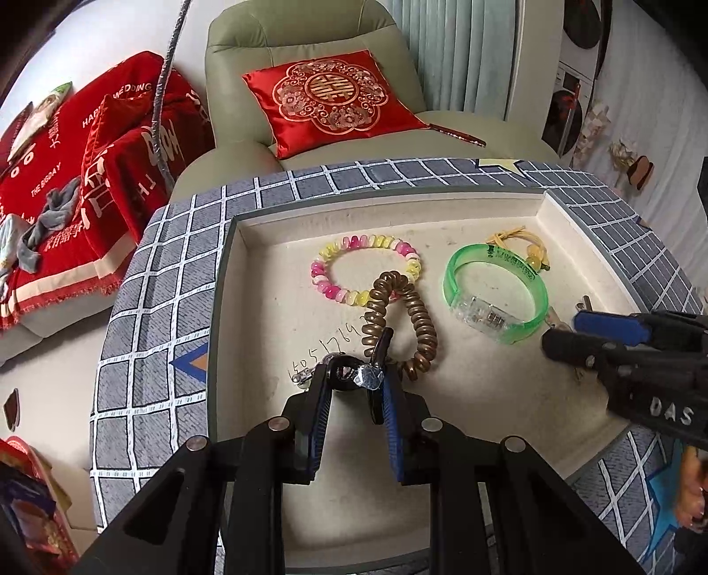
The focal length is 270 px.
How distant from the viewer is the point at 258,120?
25.51 inches

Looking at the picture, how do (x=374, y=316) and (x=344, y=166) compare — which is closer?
(x=374, y=316)

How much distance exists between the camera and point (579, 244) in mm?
184

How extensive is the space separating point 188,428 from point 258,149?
0.656 meters

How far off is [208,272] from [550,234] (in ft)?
1.029

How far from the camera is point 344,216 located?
0.198m

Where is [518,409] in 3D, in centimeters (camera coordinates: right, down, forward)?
(8.8, 5.9, 12.2)

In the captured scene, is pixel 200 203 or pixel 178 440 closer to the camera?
pixel 178 440

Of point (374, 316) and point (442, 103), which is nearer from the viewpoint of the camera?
point (374, 316)

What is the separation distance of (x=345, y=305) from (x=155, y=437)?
14.8 cm

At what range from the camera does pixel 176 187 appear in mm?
407

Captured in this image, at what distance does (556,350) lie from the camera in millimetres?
128

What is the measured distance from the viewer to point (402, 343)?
15.0cm

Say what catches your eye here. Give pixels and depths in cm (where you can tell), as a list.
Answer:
- red cushion [328,97]: 55.4 cm
- pink-and-yellow bead bracelet [354,242]
- black hair clip [382,343]: 12.9 cm
- brown spiral hair tie [423,323]
- cream tray [248,310]: 16.2 cm
- green armchair [310,44]

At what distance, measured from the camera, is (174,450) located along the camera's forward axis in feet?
0.371

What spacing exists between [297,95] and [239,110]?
0.230 meters

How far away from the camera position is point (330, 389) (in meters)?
0.120

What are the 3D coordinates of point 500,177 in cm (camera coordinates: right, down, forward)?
(18.3, -16.0, 28.8)
